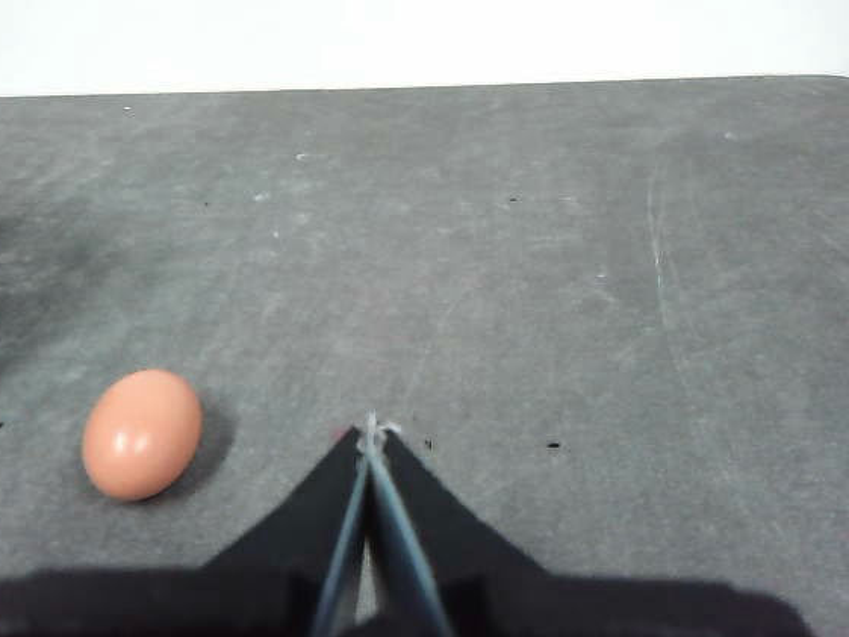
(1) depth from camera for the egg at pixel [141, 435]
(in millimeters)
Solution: 259
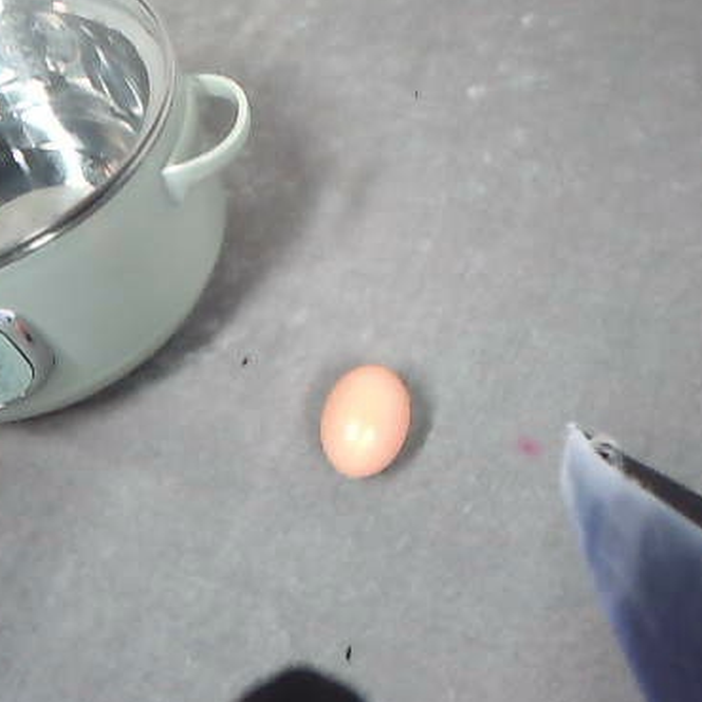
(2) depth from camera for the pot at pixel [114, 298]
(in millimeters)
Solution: 421
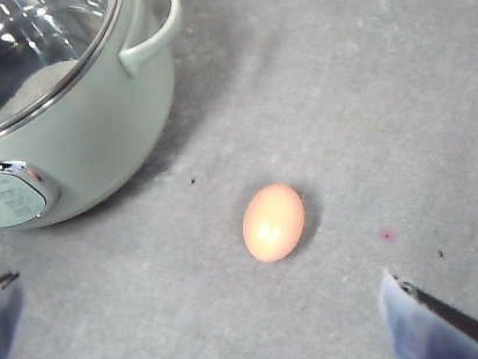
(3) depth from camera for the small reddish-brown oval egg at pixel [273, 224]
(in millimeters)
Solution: 364
